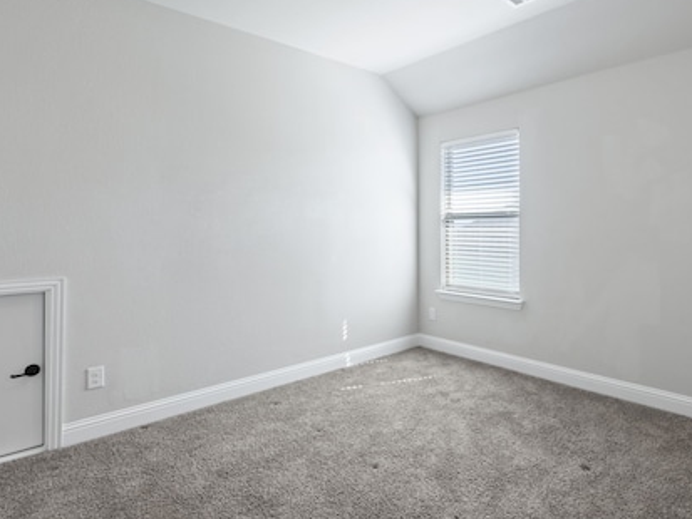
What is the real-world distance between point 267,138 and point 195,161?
586 millimetres

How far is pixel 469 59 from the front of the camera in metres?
3.68

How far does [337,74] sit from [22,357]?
293 centimetres

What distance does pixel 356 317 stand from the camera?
437 centimetres

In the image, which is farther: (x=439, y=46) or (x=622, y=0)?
(x=439, y=46)

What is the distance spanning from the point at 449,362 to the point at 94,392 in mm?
2645

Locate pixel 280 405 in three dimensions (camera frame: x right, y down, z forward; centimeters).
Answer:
(-42, 100, 351)

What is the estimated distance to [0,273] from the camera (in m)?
2.88

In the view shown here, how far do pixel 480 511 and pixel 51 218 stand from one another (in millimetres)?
2752

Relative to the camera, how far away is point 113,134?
314 centimetres

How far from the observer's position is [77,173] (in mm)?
3051

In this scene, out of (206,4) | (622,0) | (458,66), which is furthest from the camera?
(458,66)

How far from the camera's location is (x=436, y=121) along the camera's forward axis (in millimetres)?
4546

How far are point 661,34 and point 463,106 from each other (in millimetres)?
1813

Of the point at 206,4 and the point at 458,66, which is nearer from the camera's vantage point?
the point at 206,4

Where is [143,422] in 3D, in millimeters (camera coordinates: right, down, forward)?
(-1237, 1014, 3339)

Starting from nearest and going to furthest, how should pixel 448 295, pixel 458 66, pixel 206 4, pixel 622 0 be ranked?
pixel 622 0
pixel 206 4
pixel 458 66
pixel 448 295

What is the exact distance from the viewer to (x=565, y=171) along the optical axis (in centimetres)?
348

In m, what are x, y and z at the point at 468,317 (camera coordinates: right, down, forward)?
(1.15, 0.53, 4.37)

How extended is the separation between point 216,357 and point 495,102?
3.04 meters

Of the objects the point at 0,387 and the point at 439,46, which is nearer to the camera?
the point at 0,387

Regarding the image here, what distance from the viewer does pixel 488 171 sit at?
13.6 feet

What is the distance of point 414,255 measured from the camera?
190 inches
